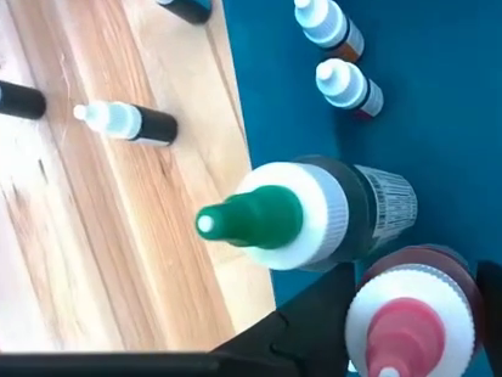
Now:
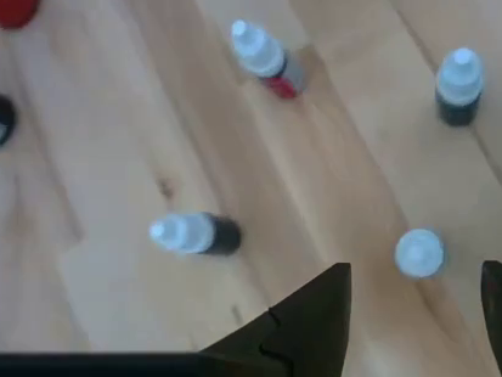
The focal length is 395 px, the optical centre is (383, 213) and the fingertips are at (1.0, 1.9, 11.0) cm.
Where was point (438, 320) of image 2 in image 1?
[169, 183]
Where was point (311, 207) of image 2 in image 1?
[94, 86]
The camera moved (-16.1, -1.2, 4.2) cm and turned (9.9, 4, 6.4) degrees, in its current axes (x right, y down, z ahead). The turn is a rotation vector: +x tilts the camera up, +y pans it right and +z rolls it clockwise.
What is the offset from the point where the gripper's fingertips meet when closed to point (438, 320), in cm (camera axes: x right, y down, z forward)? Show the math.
Same point in image 1: (169, 183)
Lens distortion: small
Corrected for the turn = (169, 183) rotated by (-9.9, -4, -6.4) degrees = (132, 278)
Disparity in x = 132 - 438 = -306 px
Pixels from centre = 132 - 383 = -251 px
Depth = (focal length * move right - pixels from centre * move ahead) / disparity = (395 * (-16.1) - (-251) * 4.2) / (-306) = (-6359.5 - (-1054.2)) / (-306) = -5305.3 / (-306) = 17.3 cm
Right of the camera = (x - centre x) * depth / focal length = (438 - 383) * 17.3 / 395 = 2.4 cm
Down from the camera = (y - centre y) * depth / focal length = (320 - 213) * 17.3 / 395 = 4.7 cm
Offset = (right, down, depth) - fingertips = (2.4, 4.7, 17.3) - (1.0, 1.9, 11.0) = (1.4, 2.8, 6.3) cm
Between the fingers? no
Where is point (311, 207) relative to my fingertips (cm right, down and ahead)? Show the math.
Same point in image 1: (94, 86)
Lens distortion: small
Corrected for the turn = (94, 86) rotated by (-9.9, -4, -6.4) degrees = (51, 188)
Disparity in x = 51 - 311 = -260 px
Pixels from centre = 51 - 383 = -332 px
Depth = (focal length * move right - pixels from centre * move ahead) / disparity = (395 * (-16.1) - (-332) * 4.2) / (-260) = (-6359.5 - (-1394.4)) / (-260) = -4965.1 / (-260) = 19.1 cm
Right of the camera = (x - centre x) * depth / focal length = (311 - 383) * 19.1 / 395 = -3.5 cm
Down from the camera = (y - centre y) * depth / focal length = (207 - 213) * 19.1 / 395 = -0.3 cm
Offset = (right, down, depth) - fingertips = (-3.5, -0.3, 19.1) - (1.0, 1.9, 11.0) = (-4.5, -2.2, 8.1) cm
Between the fingers? no
